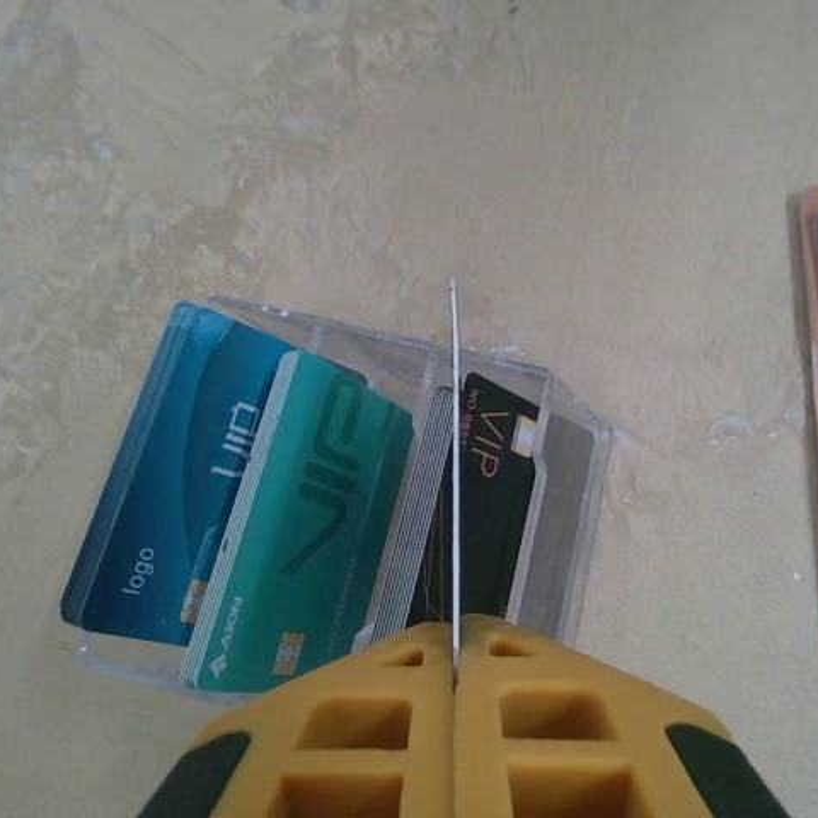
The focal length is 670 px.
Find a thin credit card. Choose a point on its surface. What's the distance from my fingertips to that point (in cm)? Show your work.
Where the fingertips would meet: pixel (452, 647), depth ≈ 9.4 cm
Thin credit card: pixel (140, 571), depth ≈ 16.3 cm
Forward = object depth − fingertip depth = 16.3 − 9.4 = 6.9 cm
Right of the fingertips ≈ -7.6 cm
Down from the fingertips ≈ 0.7 cm
Distance = √(forward² + right² + down²) = √(6.9² + (-7.6)² + 0.7²) = 10.3 cm
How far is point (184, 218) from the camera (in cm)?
28.3
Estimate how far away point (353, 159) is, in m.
0.276
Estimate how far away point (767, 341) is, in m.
0.220
